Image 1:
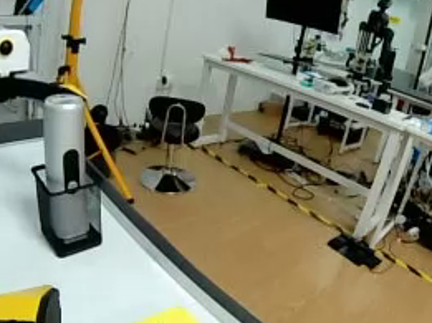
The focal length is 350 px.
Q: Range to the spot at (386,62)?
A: 3.6 m
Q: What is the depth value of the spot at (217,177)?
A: 2.4 m
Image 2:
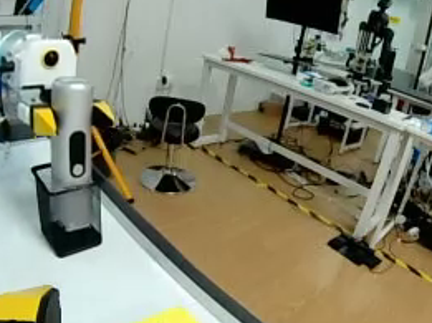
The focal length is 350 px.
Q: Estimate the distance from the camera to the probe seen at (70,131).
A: 0.4 m
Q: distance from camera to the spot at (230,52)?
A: 2.6 m
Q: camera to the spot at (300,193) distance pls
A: 2.4 m
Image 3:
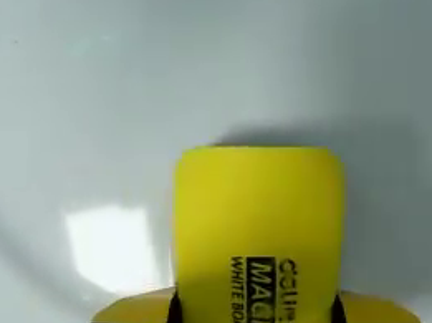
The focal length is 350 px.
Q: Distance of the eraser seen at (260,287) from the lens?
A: 0.1 m
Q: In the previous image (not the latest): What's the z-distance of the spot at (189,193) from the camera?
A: 2.2 m
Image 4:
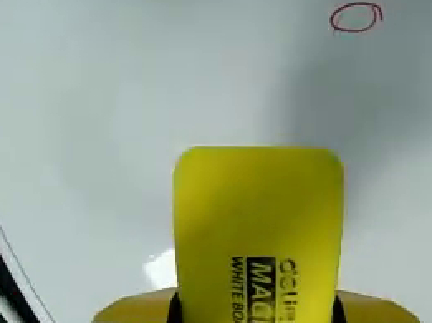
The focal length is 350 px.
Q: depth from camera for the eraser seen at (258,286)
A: 0.1 m
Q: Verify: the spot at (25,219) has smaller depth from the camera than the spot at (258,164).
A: no
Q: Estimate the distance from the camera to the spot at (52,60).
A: 0.3 m
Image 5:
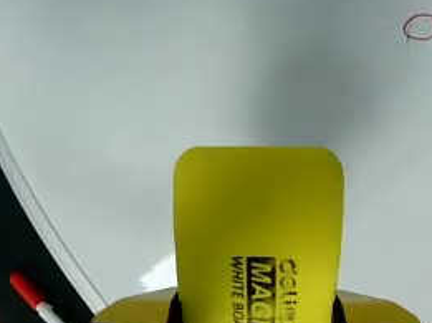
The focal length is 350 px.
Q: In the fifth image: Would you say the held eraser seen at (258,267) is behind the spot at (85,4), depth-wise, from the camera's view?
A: no
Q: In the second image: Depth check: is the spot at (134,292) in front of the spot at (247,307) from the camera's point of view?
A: yes
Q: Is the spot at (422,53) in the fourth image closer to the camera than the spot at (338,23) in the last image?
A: yes
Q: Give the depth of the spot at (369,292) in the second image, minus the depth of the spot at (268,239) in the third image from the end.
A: 1.4 m
